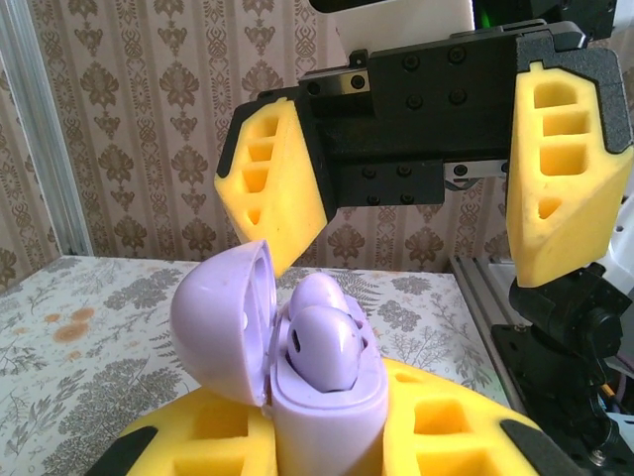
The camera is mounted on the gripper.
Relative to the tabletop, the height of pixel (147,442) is 262 mm.
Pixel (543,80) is 311 mm above the tabletop.
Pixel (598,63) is 316 mm above the tabletop.
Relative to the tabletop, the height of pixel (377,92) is 306 mm.
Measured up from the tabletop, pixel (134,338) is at 0 mm.
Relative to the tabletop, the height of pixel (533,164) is 292 mm.
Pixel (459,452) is 264 mm above the tabletop.
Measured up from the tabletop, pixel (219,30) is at 369 mm.
